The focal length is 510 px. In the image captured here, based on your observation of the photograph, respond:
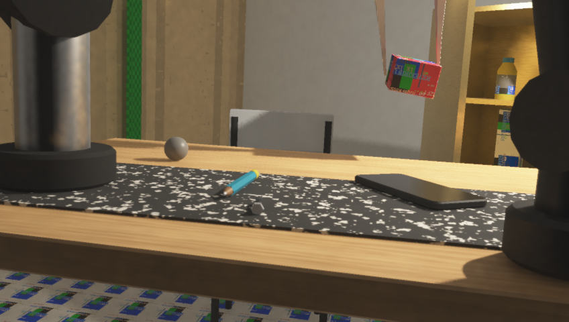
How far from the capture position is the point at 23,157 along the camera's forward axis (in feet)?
1.50

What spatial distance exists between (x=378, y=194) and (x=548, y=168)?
0.762 feet

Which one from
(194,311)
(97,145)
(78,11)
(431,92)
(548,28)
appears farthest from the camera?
(194,311)

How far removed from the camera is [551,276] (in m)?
0.31

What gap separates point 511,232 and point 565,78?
101 mm

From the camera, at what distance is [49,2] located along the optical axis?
450mm

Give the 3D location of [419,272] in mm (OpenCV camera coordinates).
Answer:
(84, 69, 317)

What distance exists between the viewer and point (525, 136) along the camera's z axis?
32.4cm

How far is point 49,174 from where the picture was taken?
46.3cm

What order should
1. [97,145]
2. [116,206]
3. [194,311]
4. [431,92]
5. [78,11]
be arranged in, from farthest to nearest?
[194,311] > [431,92] > [97,145] > [78,11] > [116,206]

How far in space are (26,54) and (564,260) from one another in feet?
1.52

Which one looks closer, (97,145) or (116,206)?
(116,206)

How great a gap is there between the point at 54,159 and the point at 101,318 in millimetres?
1778

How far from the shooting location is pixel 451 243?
1.226 feet

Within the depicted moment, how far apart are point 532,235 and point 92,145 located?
42.2 centimetres

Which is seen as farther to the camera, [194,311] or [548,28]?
[194,311]

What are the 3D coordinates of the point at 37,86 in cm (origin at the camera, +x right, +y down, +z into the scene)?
(-22.8, -6.8, 47.3)

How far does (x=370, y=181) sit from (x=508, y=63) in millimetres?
1034

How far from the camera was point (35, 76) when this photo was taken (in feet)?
1.54

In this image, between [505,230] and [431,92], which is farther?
[431,92]

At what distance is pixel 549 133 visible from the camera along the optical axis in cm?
31.0

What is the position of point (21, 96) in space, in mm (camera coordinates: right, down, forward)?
(-245, -60, 477)

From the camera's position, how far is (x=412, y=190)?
0.52 m
